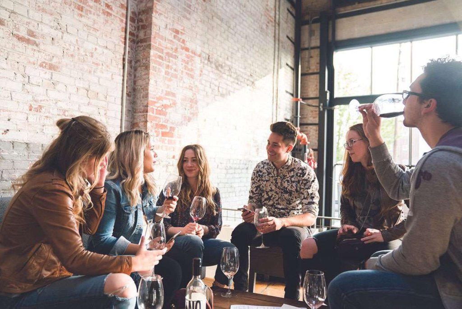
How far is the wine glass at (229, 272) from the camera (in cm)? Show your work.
Edges: (229, 246), (229, 297)
Physical size ~ 25.3 cm
Apparent size = 297 - 246 = 51 px
Focal length ~ 340 px
Distance = focal length * physical size / apparent size = 340 * 25.3 / 51 = 168.7 cm
